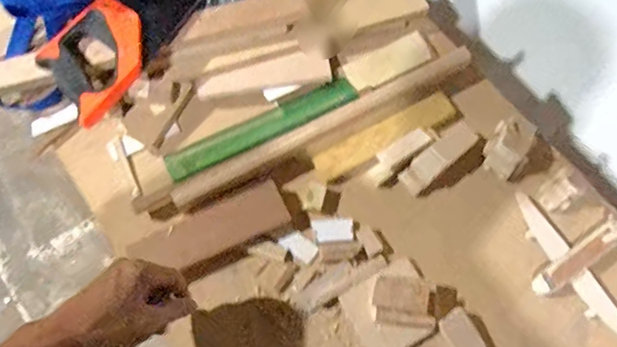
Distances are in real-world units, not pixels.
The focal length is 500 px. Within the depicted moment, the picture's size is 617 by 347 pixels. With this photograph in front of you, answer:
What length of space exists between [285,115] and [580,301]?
41.6cm

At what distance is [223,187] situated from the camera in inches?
23.68

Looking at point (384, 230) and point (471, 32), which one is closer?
point (384, 230)

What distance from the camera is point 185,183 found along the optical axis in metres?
0.59

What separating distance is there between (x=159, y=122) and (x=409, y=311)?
385 mm

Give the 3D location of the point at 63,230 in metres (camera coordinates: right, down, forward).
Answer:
(-0.685, 0.160, 1.394)

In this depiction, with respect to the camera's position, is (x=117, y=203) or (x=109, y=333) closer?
(x=109, y=333)

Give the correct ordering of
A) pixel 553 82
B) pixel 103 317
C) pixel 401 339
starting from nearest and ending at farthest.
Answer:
pixel 103 317 → pixel 401 339 → pixel 553 82

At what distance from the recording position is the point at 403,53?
0.69 m

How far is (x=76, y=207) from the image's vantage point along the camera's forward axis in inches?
55.08

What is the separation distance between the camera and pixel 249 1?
25.52 inches

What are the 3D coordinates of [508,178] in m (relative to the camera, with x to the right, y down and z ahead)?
(0.252, 0.006, 0.630)

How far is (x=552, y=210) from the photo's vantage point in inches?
24.15

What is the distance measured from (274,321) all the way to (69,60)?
1.355ft

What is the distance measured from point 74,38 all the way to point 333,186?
375 millimetres

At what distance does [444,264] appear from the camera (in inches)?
24.08

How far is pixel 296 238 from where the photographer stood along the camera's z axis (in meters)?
0.61

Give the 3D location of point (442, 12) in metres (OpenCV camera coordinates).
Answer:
(0.295, -0.355, 1.100)

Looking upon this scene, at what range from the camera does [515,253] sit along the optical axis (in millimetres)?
605

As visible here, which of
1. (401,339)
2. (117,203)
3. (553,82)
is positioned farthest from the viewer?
(553,82)

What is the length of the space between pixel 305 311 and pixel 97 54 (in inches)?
16.20

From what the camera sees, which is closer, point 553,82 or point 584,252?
point 584,252

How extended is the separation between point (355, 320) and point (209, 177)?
238mm
